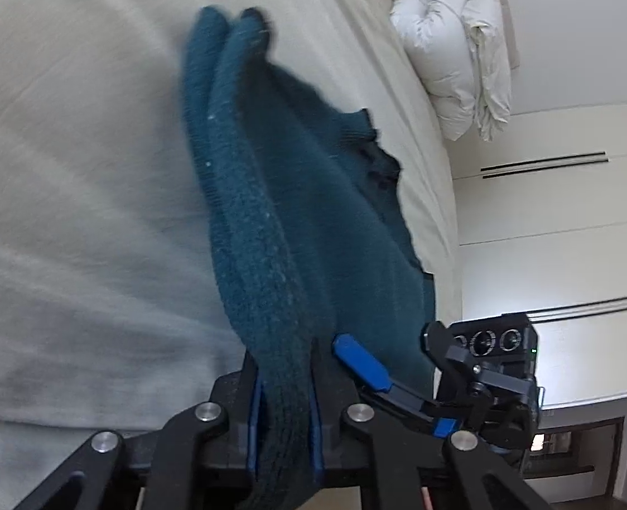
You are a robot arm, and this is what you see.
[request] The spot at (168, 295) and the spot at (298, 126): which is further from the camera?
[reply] The spot at (298, 126) lies farther out.
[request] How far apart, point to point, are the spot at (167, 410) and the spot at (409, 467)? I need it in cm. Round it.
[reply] ~9 cm
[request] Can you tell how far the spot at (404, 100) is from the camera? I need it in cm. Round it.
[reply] It's 69 cm away.
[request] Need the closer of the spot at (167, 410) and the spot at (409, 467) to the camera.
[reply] The spot at (409, 467) is nearer the lens.
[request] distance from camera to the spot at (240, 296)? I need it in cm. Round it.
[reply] Approximately 10 cm.
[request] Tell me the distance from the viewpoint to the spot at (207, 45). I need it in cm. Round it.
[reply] The depth is 13 cm.
